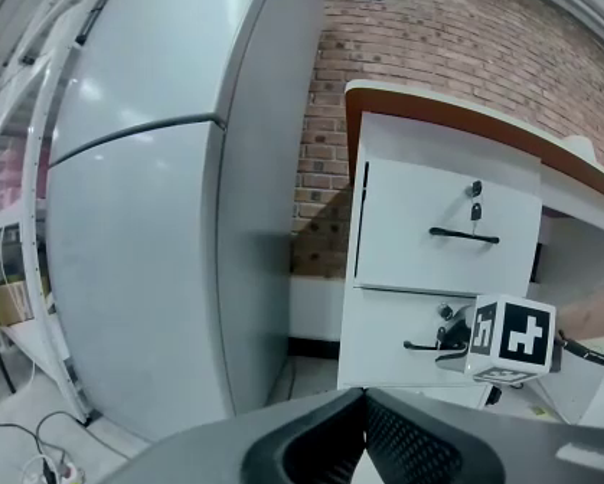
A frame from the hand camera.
Prompt: So how much further back is point (518, 163) than point (509, 352), then? Roughly is fine.
Response: It's 0.14 m deeper.

Prompt: Tell me: point (179, 393) or point (542, 291), which is nearer the camera?
Response: Point (179, 393) is nearer the lens.

Prompt: Give me the depth of point (522, 406). Roughly is fine.
Response: That's 0.37 m.

Prompt: Tell me how far into the scene point (397, 303) sits, measured from the camera. Roughly is fine.
Response: It's about 0.31 m away.

Prompt: how far away is point (267, 154) from the camera in this shot
Roughly is fine.
Response: Point (267, 154) sits about 0.53 m away.

Prompt: Give me the direct distance from point (397, 303) to point (522, 406). Roughly is fine.
Response: Looks like 0.81 m.

Prompt: In the actual world, point (267, 154) is how far from point (179, 393)? Roughly is fine.
Response: They're about 0.54 m apart.

